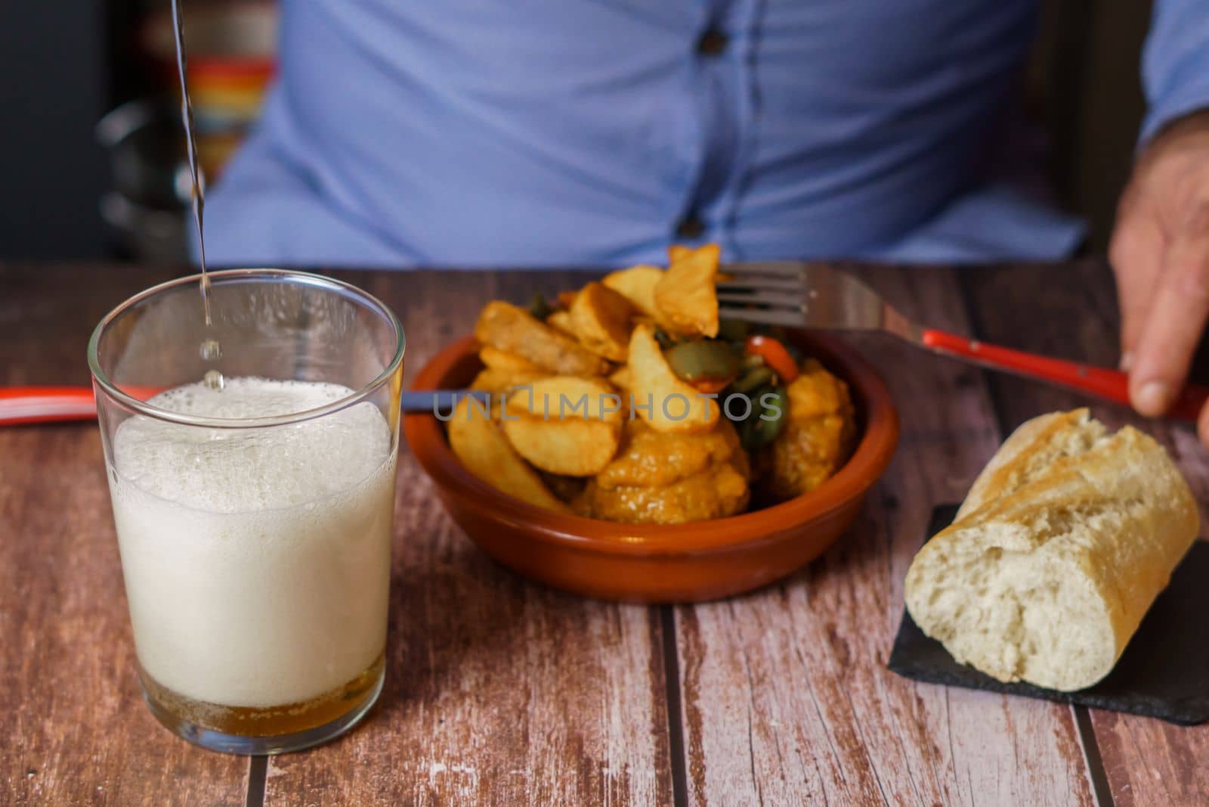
Looking through the camera, the drinking glass at (x=252, y=498) is about 506 mm away.
Measured from the camera, point (x=469, y=166) sits behind the bread roll at (x=1055, y=552) by 319 mm.
In this image, the depth of the terracotta bowl at (x=654, y=544) is roughly 575 mm.
Between the fried potato wedge at (x=535, y=340) and point (x=1004, y=408), the one more in the foreground is the fried potato wedge at (x=535, y=340).
The camera's distance to point (x=981, y=125) comes out to 924 mm.
From where the picture was taken, point (x=239, y=516) is about 504 mm away.
